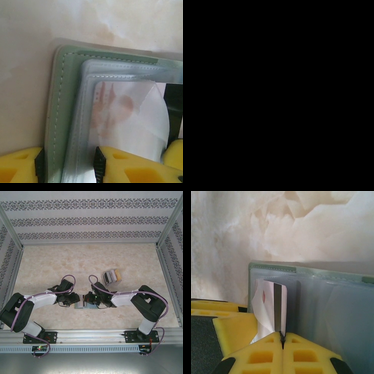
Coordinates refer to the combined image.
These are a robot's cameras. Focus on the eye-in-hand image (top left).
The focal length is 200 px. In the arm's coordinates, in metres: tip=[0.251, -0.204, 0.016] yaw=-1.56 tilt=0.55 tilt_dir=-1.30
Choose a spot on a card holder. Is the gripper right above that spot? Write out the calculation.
Card holder: at (62, 80)
Where the gripper would land: (70, 155)
Offset right in the image ≈ -0.003 m
Offset up in the image ≈ 0.036 m
Image right, in the arm's axes = (cos(yaw), sin(yaw)) = (cos(-1.56), sin(-1.56)) = (0.011, -1.000)
Image up, in the arm's axes = (-sin(yaw), cos(yaw)) = (1.000, 0.011)
Move = offset right * image right + offset up * image up = -0.003 * (0.011, -1.000) + 0.036 * (1.000, 0.011) = (0.036, 0.003) m
Goal = tip + move = (0.251, -0.204) + (0.036, 0.003) = (0.287, -0.201) m
Length of the move = sqrt(0.036^2 + 0.003^2) = 0.036 m
Lined up (within 0.02 m)? 0.036 >= 0.02, so no
